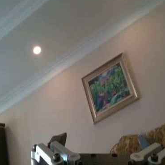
<question>Please report the distance between the lens and pixel 150,0. A rough figure will do. Don't use digits.</question>
<answer>eight feet</answer>
<question>So how far away from us is the framed painting at 111,87 in this picture? A rough figure will do. Don't use digits.</question>
<answer>eight feet</answer>
<question>For this image, determine the depth of pixel 97,87. A rough figure will do. Don't use digits.</question>
<answer>eight feet</answer>
<question>Looking at this photo, what's the depth of pixel 127,144? A rough figure will do. Don't use digits.</question>
<answer>six feet</answer>
<question>What's the depth to pixel 73,136? A rough figure will do. Don't use digits.</question>
<answer>eight feet</answer>
<question>Is it pixel 136,143 or pixel 113,87 that's farther from the camera?</question>
<answer>pixel 113,87</answer>
